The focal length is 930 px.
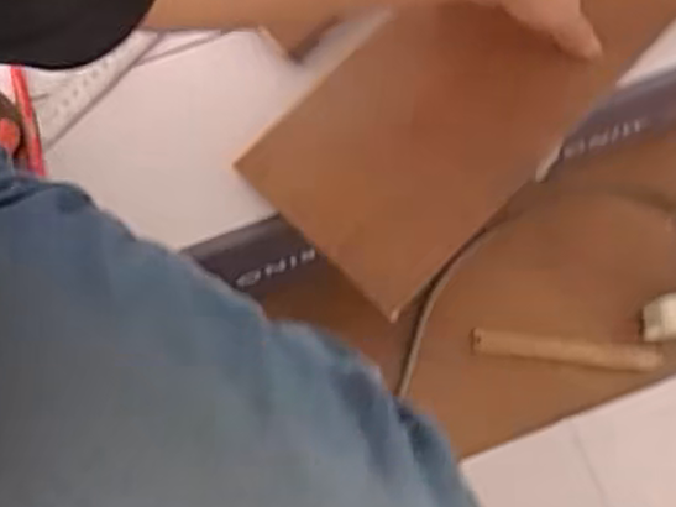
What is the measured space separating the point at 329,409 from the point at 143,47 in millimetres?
420

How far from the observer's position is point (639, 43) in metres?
0.689

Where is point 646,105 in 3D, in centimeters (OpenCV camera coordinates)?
(24.7, -11.8, 73.6)

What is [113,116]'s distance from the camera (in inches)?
26.78

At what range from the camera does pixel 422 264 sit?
62.3 cm

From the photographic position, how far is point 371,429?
337 mm

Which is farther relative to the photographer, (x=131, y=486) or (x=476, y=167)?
(x=476, y=167)

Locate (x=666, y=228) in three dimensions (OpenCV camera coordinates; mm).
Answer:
(281, -22, 788)

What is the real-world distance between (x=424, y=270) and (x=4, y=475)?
1.156ft

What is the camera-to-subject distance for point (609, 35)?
2.280ft

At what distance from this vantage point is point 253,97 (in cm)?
66.6

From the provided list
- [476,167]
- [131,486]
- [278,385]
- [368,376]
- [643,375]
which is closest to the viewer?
[131,486]

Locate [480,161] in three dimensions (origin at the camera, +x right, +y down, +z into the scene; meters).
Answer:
(0.095, -0.062, 0.621)

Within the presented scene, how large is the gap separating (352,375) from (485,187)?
0.279m

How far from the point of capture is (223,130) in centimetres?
66.2

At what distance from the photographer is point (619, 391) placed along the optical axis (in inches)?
30.30

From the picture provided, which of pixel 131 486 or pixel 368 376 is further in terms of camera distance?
pixel 368 376

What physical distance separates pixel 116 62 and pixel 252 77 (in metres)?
0.102

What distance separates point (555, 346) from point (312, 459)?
1.641 feet

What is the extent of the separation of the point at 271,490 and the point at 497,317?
503 mm

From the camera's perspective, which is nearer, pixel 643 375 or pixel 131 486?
pixel 131 486

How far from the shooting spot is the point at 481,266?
784mm

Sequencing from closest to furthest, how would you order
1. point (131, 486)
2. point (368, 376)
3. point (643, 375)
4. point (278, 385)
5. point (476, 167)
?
point (131, 486), point (278, 385), point (368, 376), point (476, 167), point (643, 375)
